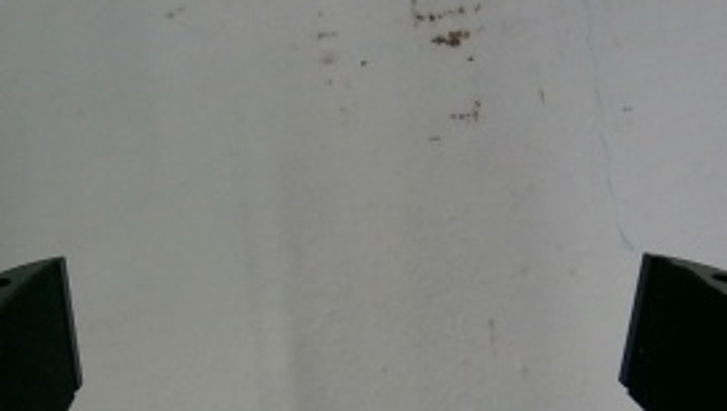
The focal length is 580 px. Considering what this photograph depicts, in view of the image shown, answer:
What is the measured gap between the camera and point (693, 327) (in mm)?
90

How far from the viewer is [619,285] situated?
0.898 feet

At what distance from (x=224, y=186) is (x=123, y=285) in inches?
2.36

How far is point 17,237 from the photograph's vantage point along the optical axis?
0.737 ft

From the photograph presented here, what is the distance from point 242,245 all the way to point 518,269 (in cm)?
12.2

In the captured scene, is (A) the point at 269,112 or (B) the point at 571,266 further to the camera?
(B) the point at 571,266

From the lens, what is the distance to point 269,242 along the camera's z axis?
244 mm

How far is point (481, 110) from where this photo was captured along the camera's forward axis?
0.263m

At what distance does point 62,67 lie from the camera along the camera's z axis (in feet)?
0.755

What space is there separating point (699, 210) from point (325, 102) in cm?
17.6

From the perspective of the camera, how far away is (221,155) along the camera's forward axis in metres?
0.241

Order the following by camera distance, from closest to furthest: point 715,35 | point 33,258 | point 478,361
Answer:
point 33,258 → point 478,361 → point 715,35

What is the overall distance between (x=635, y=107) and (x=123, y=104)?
224 millimetres

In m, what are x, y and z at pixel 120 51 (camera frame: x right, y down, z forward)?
(-0.102, -0.065, 0.235)

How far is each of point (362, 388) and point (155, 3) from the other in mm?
187

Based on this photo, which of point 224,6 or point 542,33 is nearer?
point 224,6

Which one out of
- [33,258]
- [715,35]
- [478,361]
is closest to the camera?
[33,258]

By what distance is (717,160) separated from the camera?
0.284 m

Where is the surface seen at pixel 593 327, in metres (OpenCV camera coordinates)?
(0.102, 0.055, 0.271)

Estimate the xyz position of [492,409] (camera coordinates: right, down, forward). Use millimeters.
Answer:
(56, 91, 261)

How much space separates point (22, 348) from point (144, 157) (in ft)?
0.562

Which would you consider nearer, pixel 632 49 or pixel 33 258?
pixel 33 258

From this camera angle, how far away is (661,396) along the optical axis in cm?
9.5
